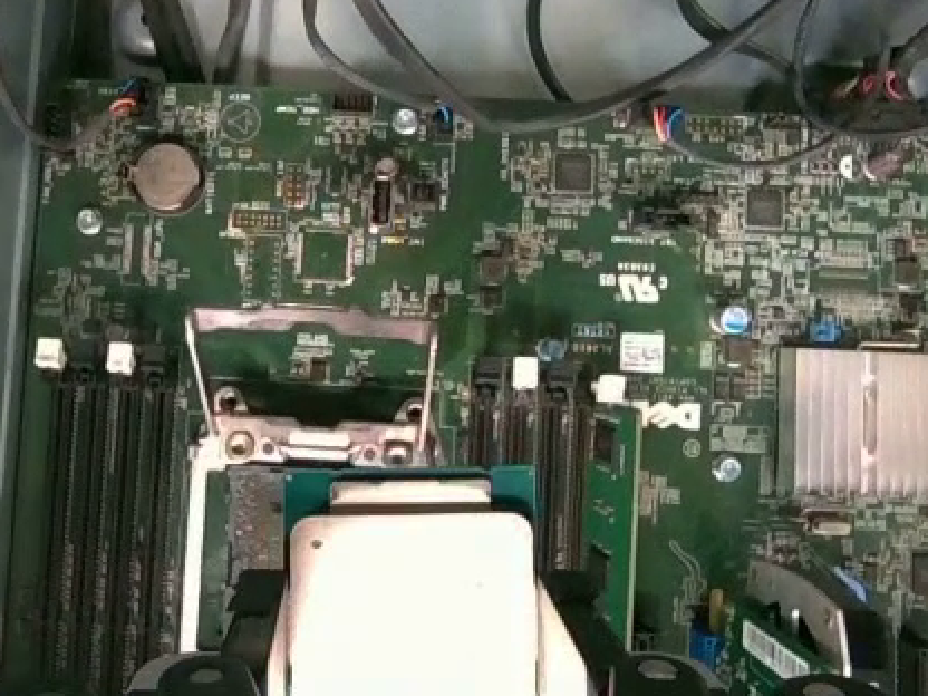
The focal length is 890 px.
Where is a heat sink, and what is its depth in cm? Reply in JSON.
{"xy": [859, 422], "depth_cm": 25.1}
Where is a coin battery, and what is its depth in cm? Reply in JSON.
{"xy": [168, 177], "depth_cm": 26.4}
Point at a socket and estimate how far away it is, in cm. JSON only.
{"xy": [244, 523], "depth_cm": 25.9}
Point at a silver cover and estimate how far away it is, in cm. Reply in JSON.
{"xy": [413, 641], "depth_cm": 15.3}
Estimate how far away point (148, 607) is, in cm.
25.9
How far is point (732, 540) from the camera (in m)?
0.259
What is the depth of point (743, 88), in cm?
28.2
